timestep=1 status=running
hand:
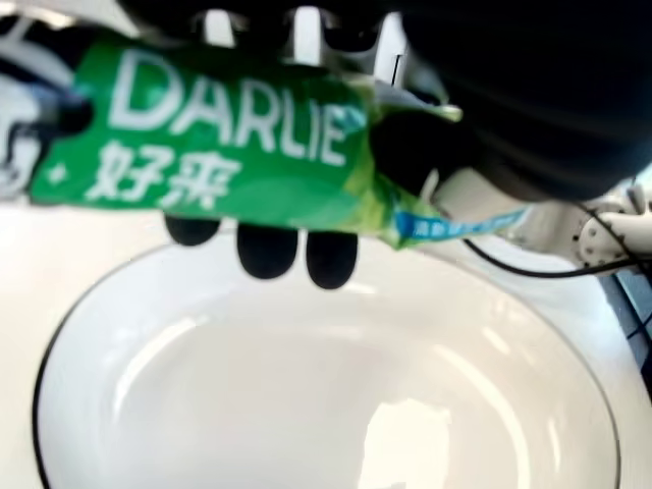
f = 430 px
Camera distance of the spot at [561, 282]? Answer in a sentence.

The depth of the spot at [561, 282] is 12.0 inches.

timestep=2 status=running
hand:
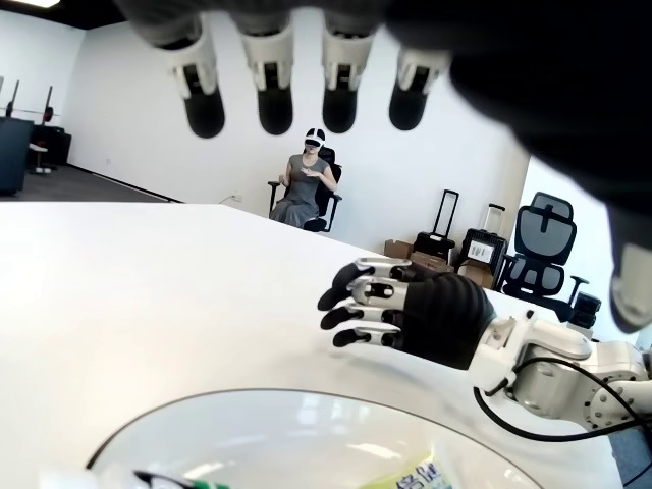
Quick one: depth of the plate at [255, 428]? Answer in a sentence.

Measured from the camera, the plate at [255, 428] is 6.8 inches away.

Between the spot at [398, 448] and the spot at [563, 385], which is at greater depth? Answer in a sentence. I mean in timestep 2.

Of the spot at [398, 448] and the spot at [563, 385], the one sitting further away is the spot at [563, 385].

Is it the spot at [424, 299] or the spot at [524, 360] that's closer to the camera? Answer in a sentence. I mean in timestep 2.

Out of the spot at [424, 299] and the spot at [524, 360], closest to the camera is the spot at [524, 360].

